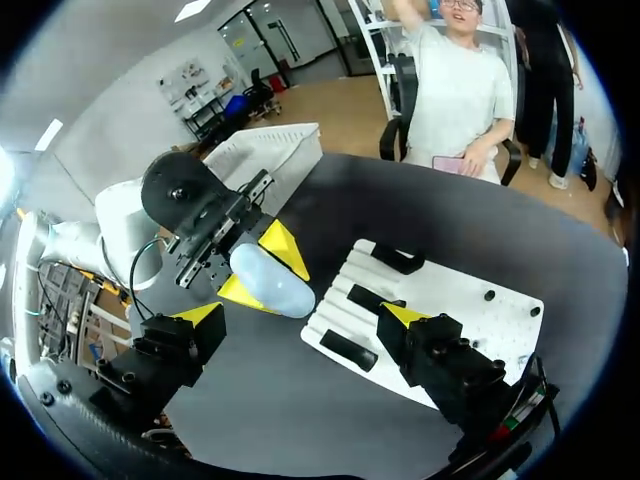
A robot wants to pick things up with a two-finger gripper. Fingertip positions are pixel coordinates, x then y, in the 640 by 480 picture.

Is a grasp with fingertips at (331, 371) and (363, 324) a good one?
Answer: Yes

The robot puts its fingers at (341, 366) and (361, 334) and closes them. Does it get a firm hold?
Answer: Yes

